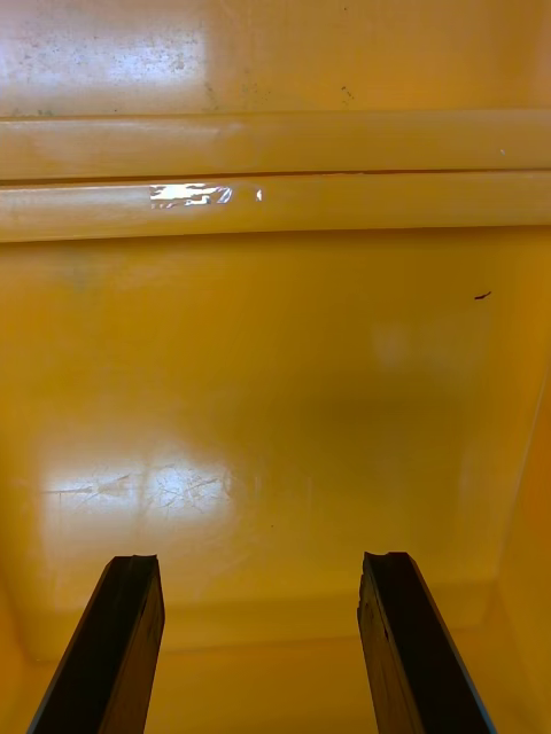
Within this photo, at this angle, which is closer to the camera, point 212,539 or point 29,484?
point 29,484

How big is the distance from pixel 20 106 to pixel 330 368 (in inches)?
6.59

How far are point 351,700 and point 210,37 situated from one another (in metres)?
0.34

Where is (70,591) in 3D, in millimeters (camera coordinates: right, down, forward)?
(-115, 140, 265)

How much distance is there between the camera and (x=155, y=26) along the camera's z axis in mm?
162

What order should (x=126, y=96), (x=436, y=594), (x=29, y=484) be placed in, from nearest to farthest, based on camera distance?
(x=126, y=96) < (x=29, y=484) < (x=436, y=594)

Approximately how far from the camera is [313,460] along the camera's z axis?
23.9cm

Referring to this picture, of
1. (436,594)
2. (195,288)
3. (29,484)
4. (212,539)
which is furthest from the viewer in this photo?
(436,594)

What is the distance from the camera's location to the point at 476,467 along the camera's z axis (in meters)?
0.25

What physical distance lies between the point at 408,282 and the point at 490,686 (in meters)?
0.25

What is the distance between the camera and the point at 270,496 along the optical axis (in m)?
0.25

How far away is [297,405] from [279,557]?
10.2 centimetres

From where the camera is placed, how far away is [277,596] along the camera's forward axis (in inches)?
10.87

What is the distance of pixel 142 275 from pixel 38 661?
263mm

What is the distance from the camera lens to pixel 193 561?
0.856ft

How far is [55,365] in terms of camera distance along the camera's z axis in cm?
21.0

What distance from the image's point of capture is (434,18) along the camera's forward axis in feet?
0.54

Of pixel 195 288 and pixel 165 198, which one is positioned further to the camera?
pixel 195 288

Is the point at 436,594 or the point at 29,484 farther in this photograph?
the point at 436,594

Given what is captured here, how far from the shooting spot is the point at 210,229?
0.421 feet

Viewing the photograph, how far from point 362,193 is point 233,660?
0.959 feet

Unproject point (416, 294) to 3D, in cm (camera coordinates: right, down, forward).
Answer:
(7.0, -2.8, 20.7)

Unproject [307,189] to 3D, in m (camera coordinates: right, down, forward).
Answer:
(0.012, -0.046, 0.125)
